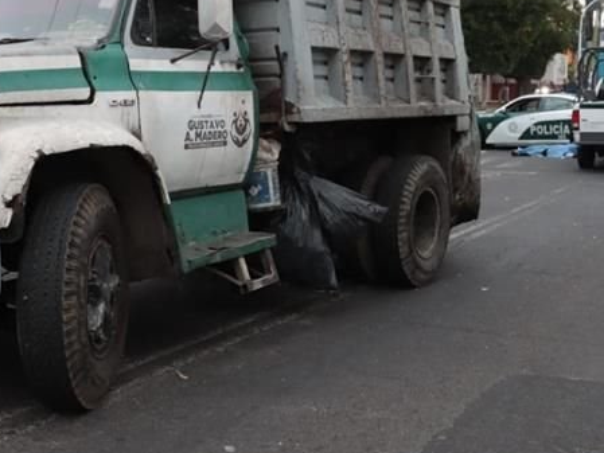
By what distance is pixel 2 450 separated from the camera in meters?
4.30

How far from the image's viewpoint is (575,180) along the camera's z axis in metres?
17.4

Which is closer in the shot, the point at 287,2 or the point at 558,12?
the point at 287,2

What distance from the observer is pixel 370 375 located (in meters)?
5.56

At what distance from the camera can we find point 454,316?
7098 mm

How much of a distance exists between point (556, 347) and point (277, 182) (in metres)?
2.03

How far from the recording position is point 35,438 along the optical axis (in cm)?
445

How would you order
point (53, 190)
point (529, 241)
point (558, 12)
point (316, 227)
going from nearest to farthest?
point (53, 190)
point (316, 227)
point (529, 241)
point (558, 12)

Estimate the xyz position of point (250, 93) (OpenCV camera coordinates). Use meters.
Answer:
(-0.32, -0.85, 6.35)

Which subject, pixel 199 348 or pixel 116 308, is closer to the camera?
pixel 116 308

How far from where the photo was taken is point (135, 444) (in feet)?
14.5

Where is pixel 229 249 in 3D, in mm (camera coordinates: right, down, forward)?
(-420, 130, 5834)

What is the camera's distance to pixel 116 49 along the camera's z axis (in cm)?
507

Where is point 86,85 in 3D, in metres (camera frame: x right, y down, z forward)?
(-1.02, -0.67, 4.72)

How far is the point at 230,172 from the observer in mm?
6074

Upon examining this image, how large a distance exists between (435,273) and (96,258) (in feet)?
13.8

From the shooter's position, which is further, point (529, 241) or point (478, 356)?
point (529, 241)

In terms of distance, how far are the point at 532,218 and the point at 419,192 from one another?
4.74 m

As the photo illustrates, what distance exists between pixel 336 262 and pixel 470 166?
2.02 meters

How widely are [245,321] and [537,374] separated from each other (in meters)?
2.03

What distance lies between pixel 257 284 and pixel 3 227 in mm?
2174

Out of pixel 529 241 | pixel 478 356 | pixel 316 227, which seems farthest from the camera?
pixel 529 241

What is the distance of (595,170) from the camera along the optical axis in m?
19.4
